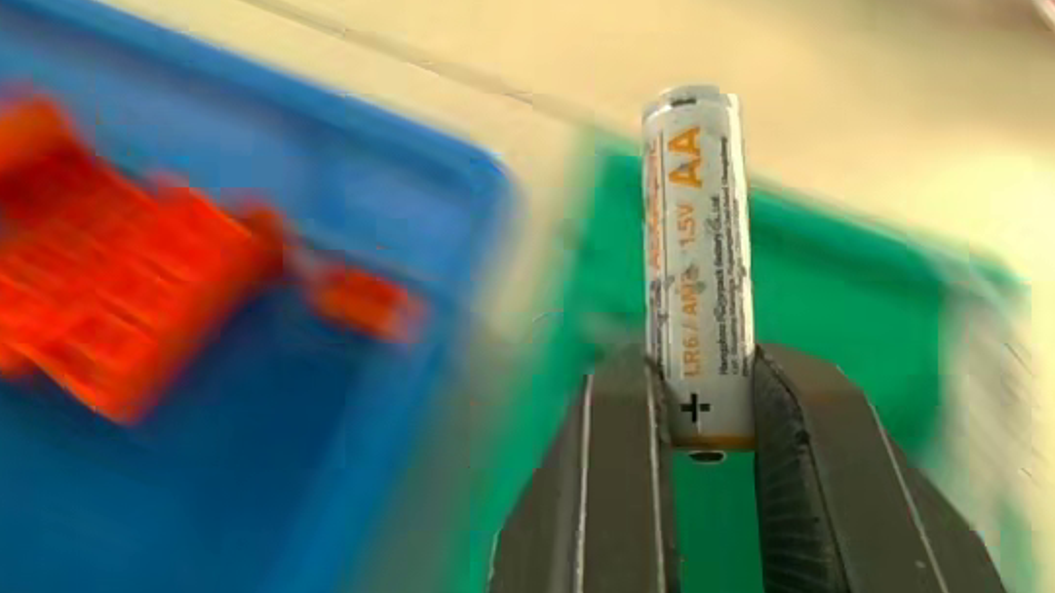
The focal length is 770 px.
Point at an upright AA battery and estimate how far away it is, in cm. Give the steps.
Pixel: (693, 262)
Endpoints: (646, 270), (749, 268)
Size in pixels = sqrt((749 - 646)**2 + (270 - 268)**2) = 103 px
Real size ~ 1.3 cm
Depth = focal length * real size / size in pixels = 770 * 1.3 / 103 = 9.7 cm
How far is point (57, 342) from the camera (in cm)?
19.1
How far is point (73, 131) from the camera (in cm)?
21.2
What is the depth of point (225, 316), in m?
0.211
